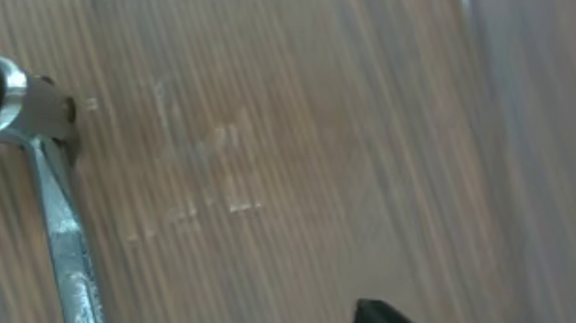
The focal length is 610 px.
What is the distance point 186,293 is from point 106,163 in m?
0.038

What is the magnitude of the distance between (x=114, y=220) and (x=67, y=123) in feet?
0.088

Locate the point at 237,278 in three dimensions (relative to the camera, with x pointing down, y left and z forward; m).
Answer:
(0.030, 0.014, 0.160)

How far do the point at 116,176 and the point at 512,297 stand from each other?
0.113 metres

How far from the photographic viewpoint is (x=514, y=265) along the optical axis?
185mm

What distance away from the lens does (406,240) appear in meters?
0.175

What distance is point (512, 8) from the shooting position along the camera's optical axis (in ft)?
0.605

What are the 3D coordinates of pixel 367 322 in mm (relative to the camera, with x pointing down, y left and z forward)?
(23, -11, 95)

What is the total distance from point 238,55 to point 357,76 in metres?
0.033

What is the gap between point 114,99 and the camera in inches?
5.85

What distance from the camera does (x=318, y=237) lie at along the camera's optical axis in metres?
0.167

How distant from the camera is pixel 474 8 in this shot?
0.593ft

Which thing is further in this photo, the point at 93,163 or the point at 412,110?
the point at 412,110

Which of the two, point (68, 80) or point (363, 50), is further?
point (363, 50)

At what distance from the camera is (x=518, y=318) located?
0.185 m

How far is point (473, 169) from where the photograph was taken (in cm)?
18.1

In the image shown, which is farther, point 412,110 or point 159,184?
point 412,110

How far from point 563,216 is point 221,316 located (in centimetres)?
10.0

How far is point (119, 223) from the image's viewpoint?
15.0 cm

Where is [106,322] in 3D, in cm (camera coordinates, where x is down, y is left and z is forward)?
(4.0, 4.5, 14.9)
